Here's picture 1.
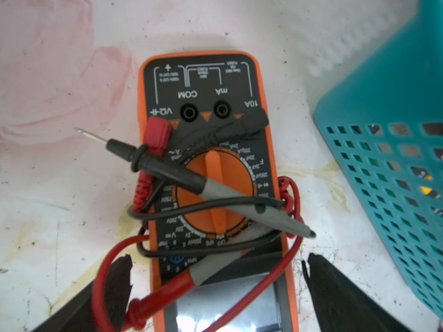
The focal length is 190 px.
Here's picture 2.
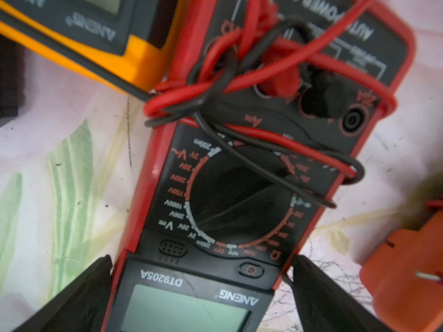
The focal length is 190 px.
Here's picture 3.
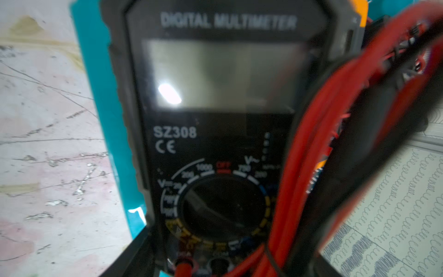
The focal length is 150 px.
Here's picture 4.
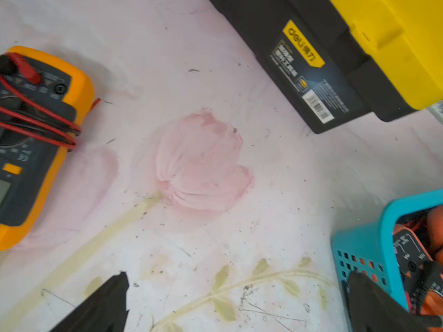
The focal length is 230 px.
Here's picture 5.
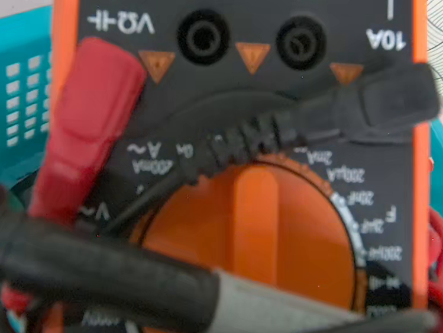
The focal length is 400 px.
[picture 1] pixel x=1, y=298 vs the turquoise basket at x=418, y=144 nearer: The turquoise basket at x=418, y=144
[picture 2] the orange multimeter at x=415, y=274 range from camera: 116 millimeters
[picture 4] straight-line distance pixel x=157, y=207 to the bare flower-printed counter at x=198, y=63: 164 millimeters
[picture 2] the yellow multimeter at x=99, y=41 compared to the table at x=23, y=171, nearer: The yellow multimeter
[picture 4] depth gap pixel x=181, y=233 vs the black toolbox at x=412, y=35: 86 millimeters
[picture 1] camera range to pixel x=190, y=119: 104 millimeters
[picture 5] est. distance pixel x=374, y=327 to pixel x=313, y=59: 46 millimeters
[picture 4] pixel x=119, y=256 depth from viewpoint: 222 millimeters
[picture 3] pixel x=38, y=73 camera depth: 141 millimeters
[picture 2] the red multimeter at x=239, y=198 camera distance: 78 millimeters
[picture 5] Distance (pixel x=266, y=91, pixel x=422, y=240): 42 millimeters
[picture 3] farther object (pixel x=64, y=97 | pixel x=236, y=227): Pixel x=64, y=97
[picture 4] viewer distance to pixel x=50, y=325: 201 millimeters
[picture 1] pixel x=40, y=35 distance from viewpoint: 119 millimeters
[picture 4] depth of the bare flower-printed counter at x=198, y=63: 280 millimeters
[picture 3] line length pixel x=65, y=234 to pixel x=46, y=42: 194 millimeters
